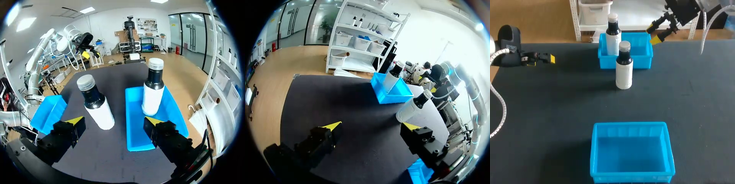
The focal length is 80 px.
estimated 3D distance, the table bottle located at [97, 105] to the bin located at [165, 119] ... 24 centimetres
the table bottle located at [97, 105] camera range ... 19 centimetres
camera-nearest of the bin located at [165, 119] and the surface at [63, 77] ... the bin located at [165, 119]
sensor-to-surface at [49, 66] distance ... 207 centimetres
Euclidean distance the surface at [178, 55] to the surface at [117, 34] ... 300 centimetres
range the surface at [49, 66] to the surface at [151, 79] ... 327 centimetres
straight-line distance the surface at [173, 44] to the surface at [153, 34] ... 122 centimetres
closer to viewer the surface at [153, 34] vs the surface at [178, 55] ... the surface at [178, 55]
